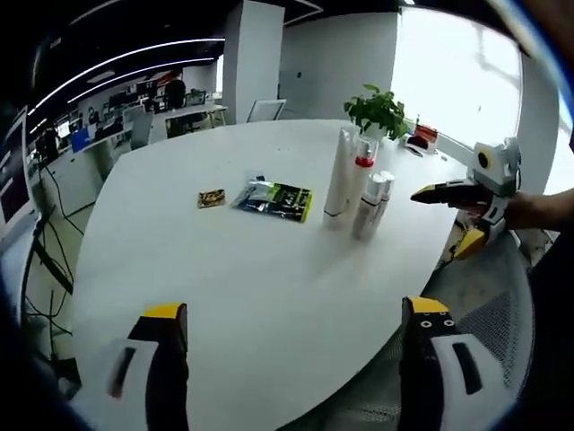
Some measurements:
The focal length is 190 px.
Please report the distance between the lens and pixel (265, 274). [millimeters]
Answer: Its depth is about 268 millimeters.
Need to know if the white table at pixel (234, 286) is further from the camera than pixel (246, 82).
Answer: no
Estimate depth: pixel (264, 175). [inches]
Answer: It's roughly 20.1 inches from the lens.
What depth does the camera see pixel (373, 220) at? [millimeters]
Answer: I'd estimate 315 millimeters.
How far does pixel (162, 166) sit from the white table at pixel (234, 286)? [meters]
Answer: Just about 0.557 meters.
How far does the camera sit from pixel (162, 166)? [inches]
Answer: About 21.6 inches.
